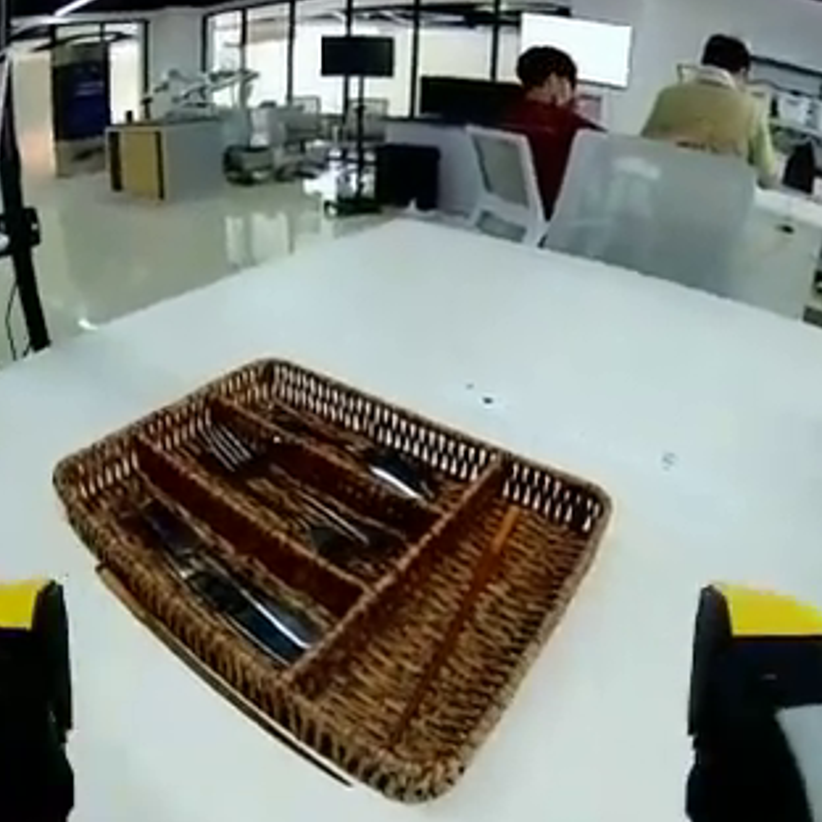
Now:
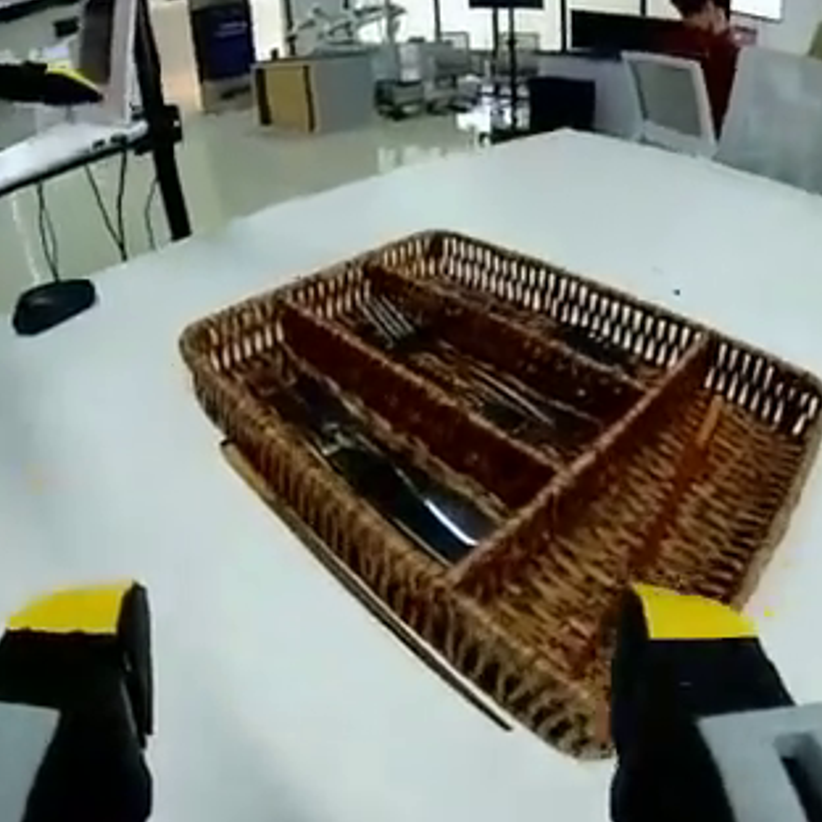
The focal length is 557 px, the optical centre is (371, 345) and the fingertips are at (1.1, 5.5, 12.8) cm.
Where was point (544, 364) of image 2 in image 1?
[359, 488]
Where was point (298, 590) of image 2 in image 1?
[170, 687]
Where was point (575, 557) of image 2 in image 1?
[388, 651]
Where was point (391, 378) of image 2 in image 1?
[230, 512]
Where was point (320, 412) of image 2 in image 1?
[174, 538]
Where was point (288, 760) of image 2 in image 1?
[185, 817]
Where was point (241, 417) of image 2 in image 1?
[113, 549]
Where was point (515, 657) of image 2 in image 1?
[340, 733]
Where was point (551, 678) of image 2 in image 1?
[365, 748]
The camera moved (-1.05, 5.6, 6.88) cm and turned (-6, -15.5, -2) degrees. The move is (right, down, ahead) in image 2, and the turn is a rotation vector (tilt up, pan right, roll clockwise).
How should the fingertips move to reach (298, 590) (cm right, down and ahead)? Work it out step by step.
In image 1: (170, 687)
Lens distortion: too large to triangulate
Depth by eye ≈ 24.8 cm
Right of the camera ≈ -3.5 cm
Down from the camera ≈ 11.8 cm
From the fingertips = (right, down, depth) - fingertips = (-3.5, 11.8, 24.8) - (1.1, 5.5, 12.8) = (-4.6, 6.3, 12.0) cm
Between the fingers? no
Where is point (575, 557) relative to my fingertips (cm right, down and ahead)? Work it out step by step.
In image 1: (388, 651)
Lens distortion: too large to triangulate
Depth by eye ≈ 24.1 cm
Right of the camera ≈ 9.8 cm
Down from the camera ≈ 10.2 cm
From the fingertips = (right, down, depth) - fingertips = (9.8, 10.2, 24.1) - (1.1, 5.5, 12.8) = (8.7, 4.7, 11.3) cm
Between the fingers? no
